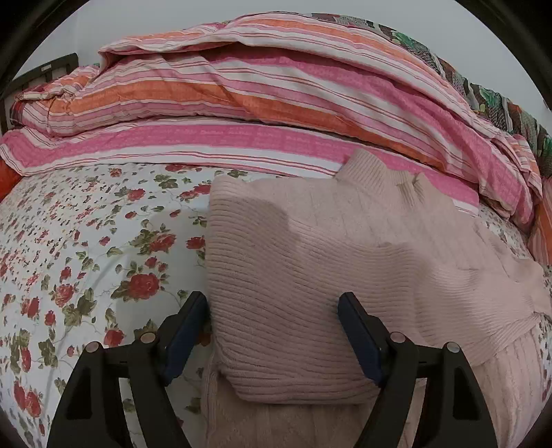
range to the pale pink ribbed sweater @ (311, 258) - 13.8 centimeters
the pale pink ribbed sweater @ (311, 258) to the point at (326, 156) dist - 16.1 centimeters
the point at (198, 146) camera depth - 23.7 centimeters
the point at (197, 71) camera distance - 21.1 centimeters
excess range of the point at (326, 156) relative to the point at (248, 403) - 16.8 centimeters
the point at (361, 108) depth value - 22.7 centimeters
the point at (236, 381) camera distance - 7.7 centimeters
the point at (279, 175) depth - 22.3 centimeters
